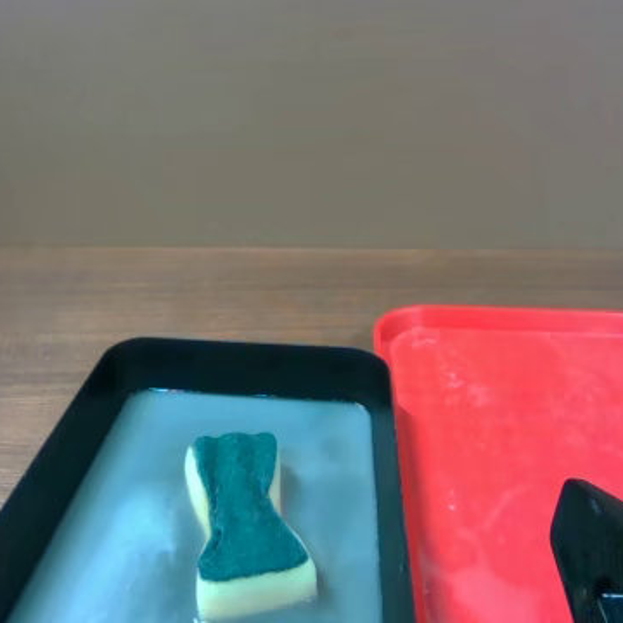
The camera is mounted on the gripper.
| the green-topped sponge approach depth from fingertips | 100 millimeters |
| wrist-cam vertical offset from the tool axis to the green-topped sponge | 137 millimeters down |
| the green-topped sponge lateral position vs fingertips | 7 millimeters left |
